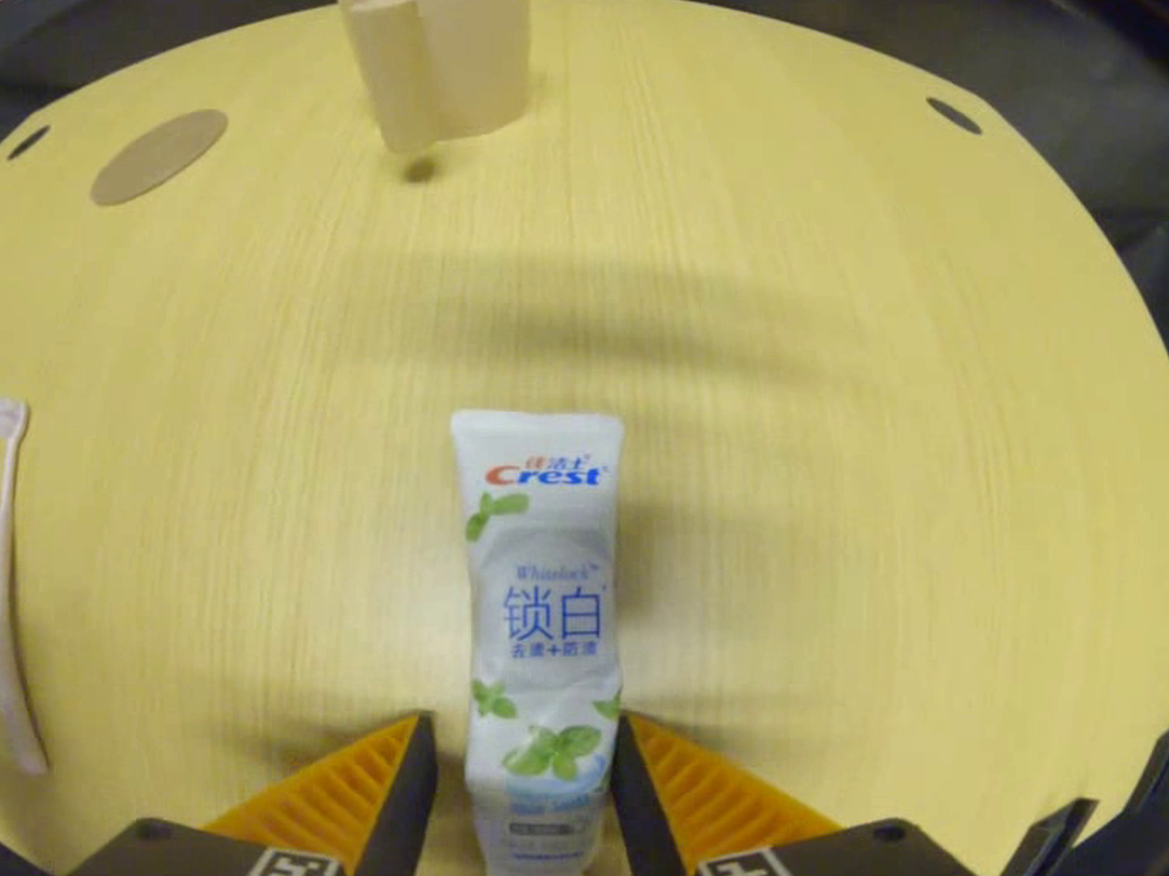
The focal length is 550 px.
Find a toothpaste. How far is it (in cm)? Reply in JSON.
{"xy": [538, 650], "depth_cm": 11.3}
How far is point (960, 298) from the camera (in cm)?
16.5
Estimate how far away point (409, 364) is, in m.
0.161
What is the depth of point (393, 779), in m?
0.103
